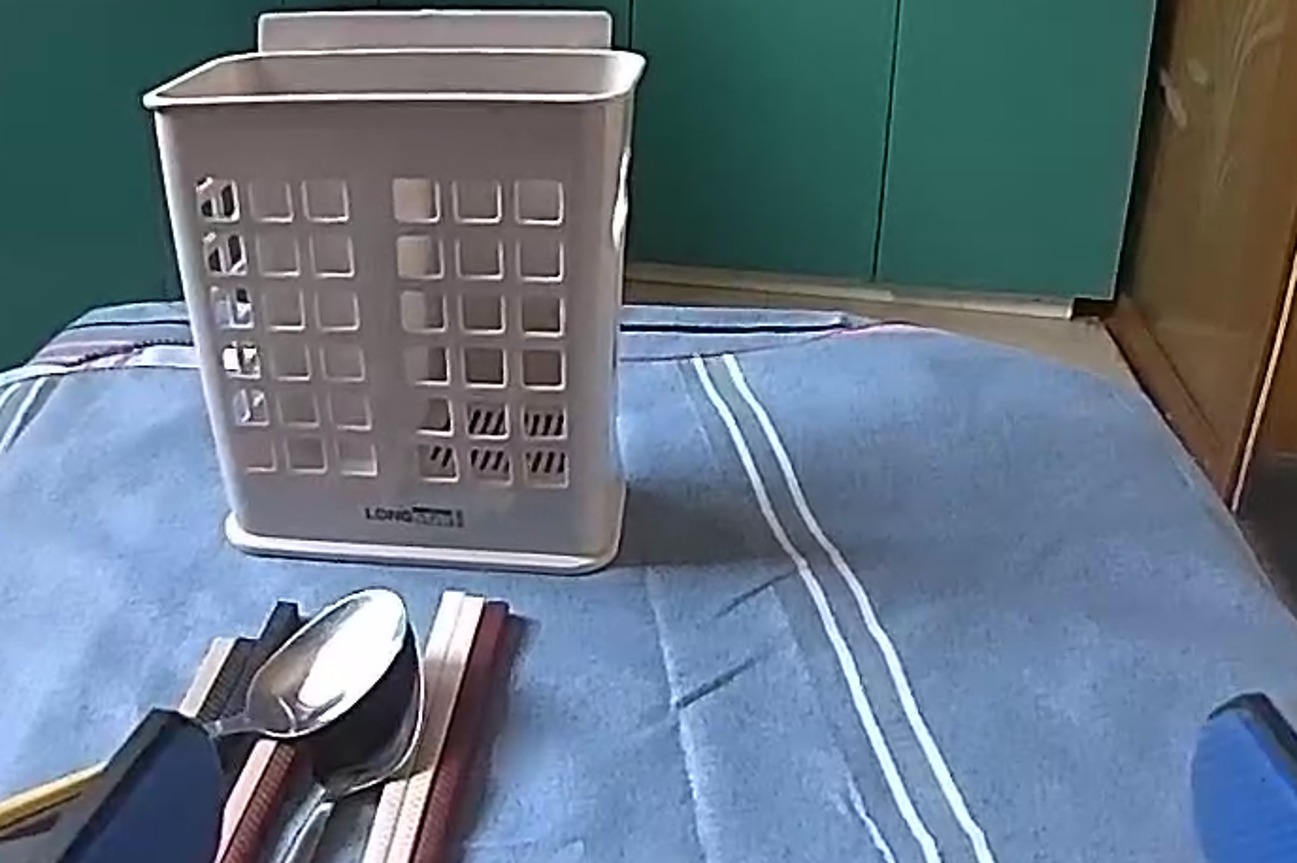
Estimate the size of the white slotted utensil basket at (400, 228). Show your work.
Real span ~ 17.0 cm
Edge pixels: (388, 556), (394, 48)
Span in pixels = sqrt((394 - 388)**2 + (556 - 48)**2) = 508 px
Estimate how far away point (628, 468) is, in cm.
44.5
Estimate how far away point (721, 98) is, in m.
1.87
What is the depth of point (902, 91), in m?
1.84
